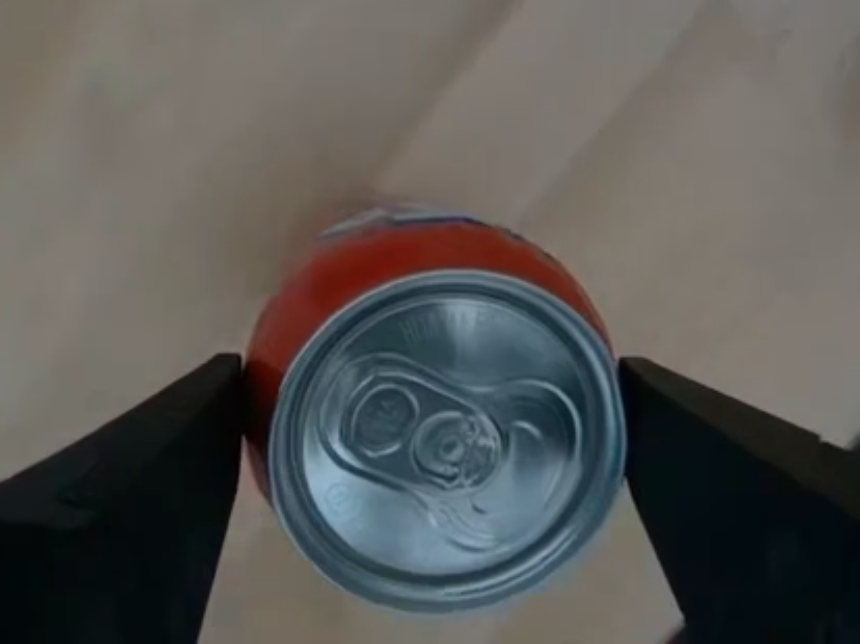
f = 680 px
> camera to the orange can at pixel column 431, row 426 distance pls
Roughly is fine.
99mm.
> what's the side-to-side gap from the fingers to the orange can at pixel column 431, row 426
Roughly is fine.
Left by 3mm.
